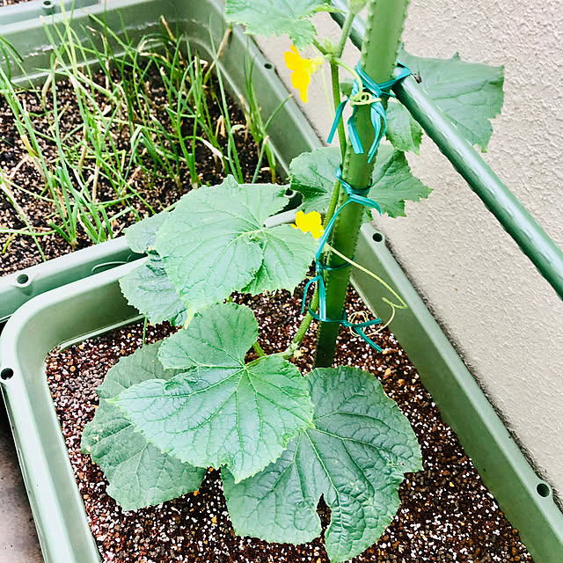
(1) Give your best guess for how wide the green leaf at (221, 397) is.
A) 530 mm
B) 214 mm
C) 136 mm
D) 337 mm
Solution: C)
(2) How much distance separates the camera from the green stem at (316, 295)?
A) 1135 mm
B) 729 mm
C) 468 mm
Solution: B)
